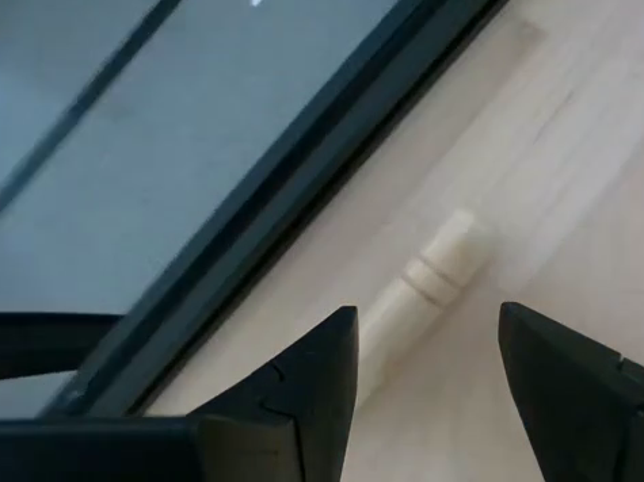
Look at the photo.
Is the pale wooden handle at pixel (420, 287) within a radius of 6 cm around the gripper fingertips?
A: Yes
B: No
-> A: Yes
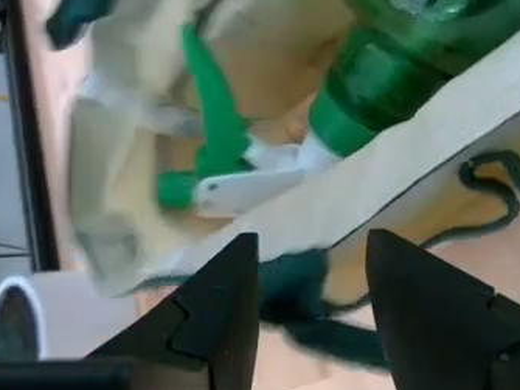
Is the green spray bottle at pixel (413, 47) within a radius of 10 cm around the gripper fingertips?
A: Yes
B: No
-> A: Yes
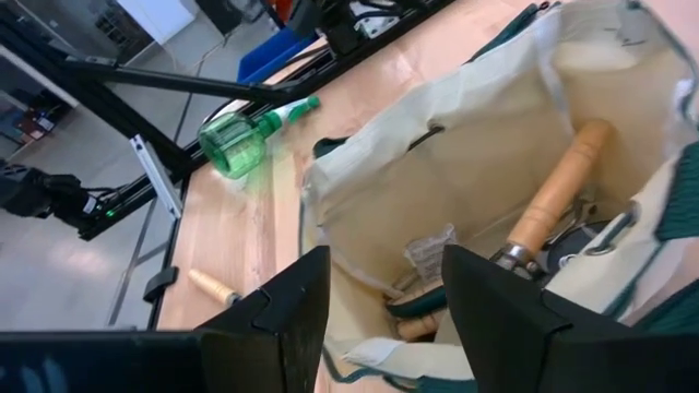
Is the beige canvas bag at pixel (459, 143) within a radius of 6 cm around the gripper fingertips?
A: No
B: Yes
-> A: No
